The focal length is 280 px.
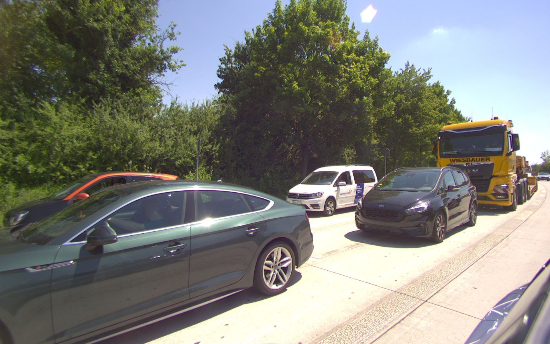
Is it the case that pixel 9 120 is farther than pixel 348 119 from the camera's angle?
No

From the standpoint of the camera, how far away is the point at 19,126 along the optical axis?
10.4 meters

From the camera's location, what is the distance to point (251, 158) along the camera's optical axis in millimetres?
16752

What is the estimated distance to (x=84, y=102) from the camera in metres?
14.0

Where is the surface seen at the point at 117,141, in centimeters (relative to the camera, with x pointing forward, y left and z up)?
(1110, 600, 101)

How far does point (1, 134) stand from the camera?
29.4 ft

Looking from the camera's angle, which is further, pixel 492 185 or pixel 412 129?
pixel 412 129

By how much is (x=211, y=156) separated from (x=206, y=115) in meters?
2.19

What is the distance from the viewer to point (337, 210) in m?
11.3

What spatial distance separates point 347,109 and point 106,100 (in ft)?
38.9

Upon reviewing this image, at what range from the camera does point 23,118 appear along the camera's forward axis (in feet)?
33.6

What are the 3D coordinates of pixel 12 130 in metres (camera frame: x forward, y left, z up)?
(10.55, 9.62, 1.37)

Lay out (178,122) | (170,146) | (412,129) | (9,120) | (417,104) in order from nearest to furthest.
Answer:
(9,120) → (170,146) → (178,122) → (412,129) → (417,104)

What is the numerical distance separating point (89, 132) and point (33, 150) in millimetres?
1845

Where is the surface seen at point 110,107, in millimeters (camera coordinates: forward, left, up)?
(12156, 6874, 2498)

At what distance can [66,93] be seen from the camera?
13520 millimetres

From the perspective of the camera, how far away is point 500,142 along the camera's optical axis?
1099cm

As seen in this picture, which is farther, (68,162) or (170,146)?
(170,146)

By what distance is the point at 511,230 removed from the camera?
7.13 meters

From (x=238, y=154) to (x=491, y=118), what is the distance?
39.4 feet

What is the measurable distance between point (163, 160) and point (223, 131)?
167 inches

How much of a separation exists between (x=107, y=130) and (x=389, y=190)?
1055 cm

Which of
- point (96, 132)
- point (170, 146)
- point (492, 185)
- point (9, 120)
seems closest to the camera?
point (9, 120)
